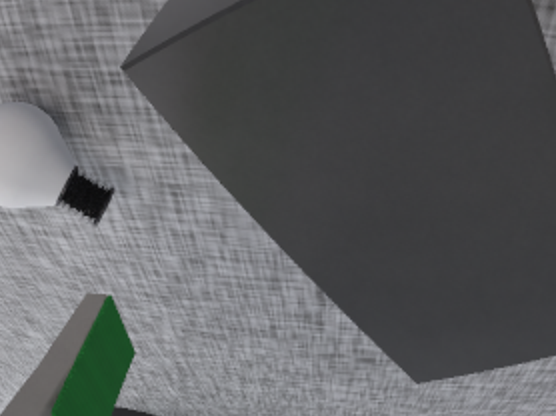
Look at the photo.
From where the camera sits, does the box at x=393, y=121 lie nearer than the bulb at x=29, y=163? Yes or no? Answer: Yes
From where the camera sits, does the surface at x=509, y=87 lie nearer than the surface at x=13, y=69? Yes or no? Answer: Yes
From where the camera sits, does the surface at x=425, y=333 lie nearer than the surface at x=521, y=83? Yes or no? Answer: No
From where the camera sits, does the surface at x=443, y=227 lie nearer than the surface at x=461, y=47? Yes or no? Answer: No
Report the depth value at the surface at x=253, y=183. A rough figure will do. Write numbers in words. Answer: Eleven centimetres
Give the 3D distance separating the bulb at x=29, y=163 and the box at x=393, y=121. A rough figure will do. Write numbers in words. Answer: Ten centimetres
